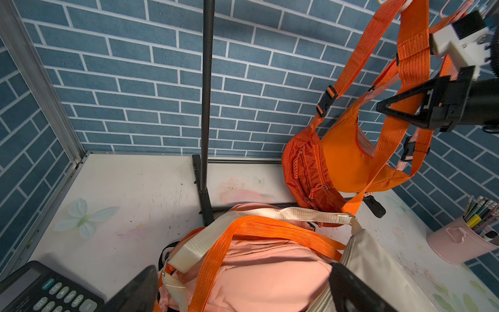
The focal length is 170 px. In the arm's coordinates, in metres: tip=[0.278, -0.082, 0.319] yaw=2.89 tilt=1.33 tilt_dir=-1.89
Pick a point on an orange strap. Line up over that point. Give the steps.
Orange strap: pixel (252, 225)
Where the gripper would land: below the image
Error right in the image ~ 0.055 m
Error up in the image ~ 0.129 m
Image right, in the arm's axes = (cos(yaw), sin(yaw)) = (cos(2.89), sin(2.89)) = (-0.969, 0.249)
Image up, in the arm's axes = (-sin(yaw), cos(yaw)) = (-0.249, -0.969)
Move = error right * image right + error up * image up = 0.055 * (-0.969, 0.249) + 0.129 * (-0.249, -0.969) = (-0.085, -0.111) m
Target = tip + move = (0.278, -0.082) + (-0.085, -0.111) = (0.193, -0.193) m
Distance to move = sqrt((-0.085)**2 + (-0.111)**2) = 0.140 m
Lined up already (within 0.02 m)? 0.140 >= 0.02, so no
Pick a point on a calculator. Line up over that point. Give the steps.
Calculator: pixel (39, 289)
Where the gripper would land: below the image
Error right in the image ~ -0.272 m
Error up in the image ~ 0.053 m
Image right, in the arm's axes = (cos(yaw), sin(yaw)) = (cos(2.89), sin(2.89)) = (-0.969, 0.249)
Image up, in the arm's axes = (-sin(yaw), cos(yaw)) = (-0.249, -0.969)
Move = error right * image right + error up * image up = -0.272 * (-0.969, 0.249) + 0.053 * (-0.249, -0.969) = (0.250, -0.119) m
Target = tip + move = (0.278, -0.082) + (0.250, -0.119) = (0.528, -0.201) m
Distance to move = sqrt(0.250**2 + (-0.119)**2) = 0.277 m
Lined up already (within 0.02 m)? 0.277 >= 0.02, so no
